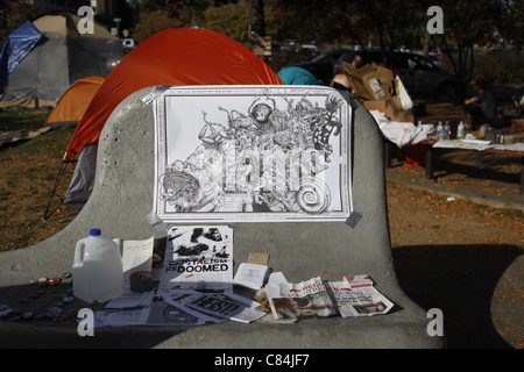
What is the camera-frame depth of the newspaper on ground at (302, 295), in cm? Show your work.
Opposite edges: (269, 305), (330, 295)
Actual size parallel to the image plane ≈ 31.3 cm
Size in pixels = √((330 - 269)² + (305 - 295)²) = 62 px
Focal length ≈ 510 px
Depth = focal length × actual size / size in pixels = 510 × 31.3 / 62 = 257.5 cm
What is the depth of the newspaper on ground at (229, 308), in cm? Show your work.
Opposite edges: (192, 298), (263, 316)
Actual size parallel to the image plane ≈ 36.3 cm
Size in pixels = √((263 - 192)² + (316 - 298)²) = 73 px
Depth = focal length × actual size / size in pixels = 510 × 36.3 / 73 = 253.6 cm
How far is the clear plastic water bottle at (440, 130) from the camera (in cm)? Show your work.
Opposite edges: (440, 121), (440, 140)
Actual size parallel to the image plane ≈ 27.8 cm
Size in pixels = 140 - 121 = 19 px
Depth = focal length × actual size / size in pixels = 510 × 27.8 / 19 = 746.2 cm
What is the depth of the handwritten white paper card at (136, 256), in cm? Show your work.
Opposite edges: (126, 239), (126, 281)
Actual size parallel to the image plane ≈ 24.1 cm
Size in pixels = 281 - 239 = 42 px
Depth = focal length × actual size / size in pixels = 510 × 24.1 / 42 = 292.6 cm
